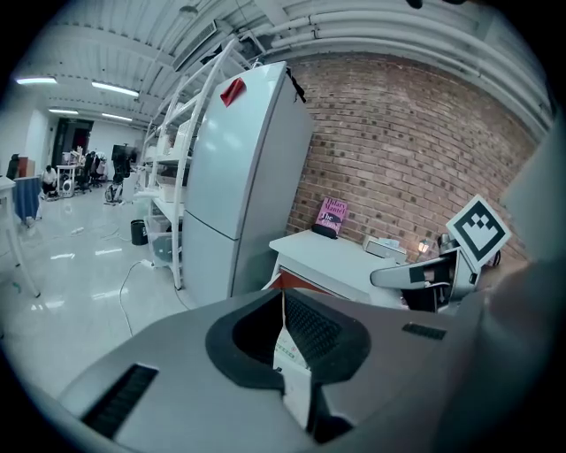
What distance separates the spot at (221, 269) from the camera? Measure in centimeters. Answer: 60.6 cm.
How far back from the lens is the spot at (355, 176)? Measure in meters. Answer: 0.817 m.
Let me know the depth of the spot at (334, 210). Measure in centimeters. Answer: 85.5 cm.
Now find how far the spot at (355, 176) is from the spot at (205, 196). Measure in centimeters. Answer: 92.7 cm.
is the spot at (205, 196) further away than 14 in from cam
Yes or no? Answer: Yes.
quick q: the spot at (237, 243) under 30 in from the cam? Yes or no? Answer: Yes.
